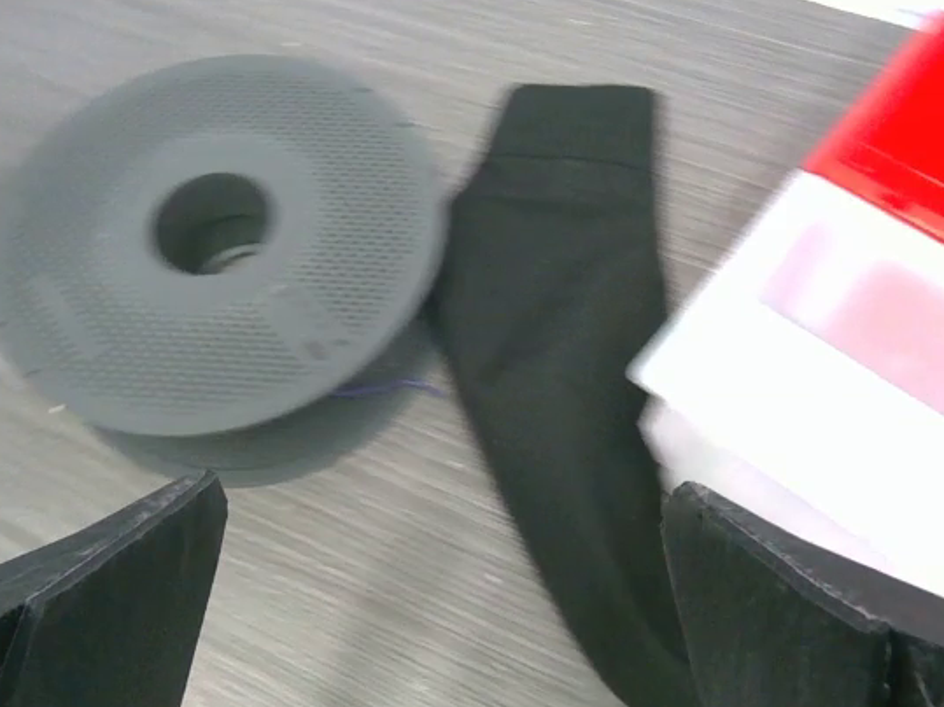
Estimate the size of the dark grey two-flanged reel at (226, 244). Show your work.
Actual size ≈ 19.9 cm
Endpoints: (168, 464), (276, 56)
Size in the image = √((276 - 168)² + (464 - 56)²) = 422 px
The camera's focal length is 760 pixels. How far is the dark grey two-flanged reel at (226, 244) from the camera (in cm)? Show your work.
Depth = focal length × actual size / size in the image = 760 × 19.9 / 422 = 35.8 cm
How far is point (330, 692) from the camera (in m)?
0.31
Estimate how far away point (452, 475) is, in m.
0.34
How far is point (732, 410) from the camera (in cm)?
26.5
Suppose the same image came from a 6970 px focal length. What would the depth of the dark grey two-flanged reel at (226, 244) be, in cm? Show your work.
Depth = focal length × actual size / size in the image = 6970 × 19.9 / 422 = 328.7 cm
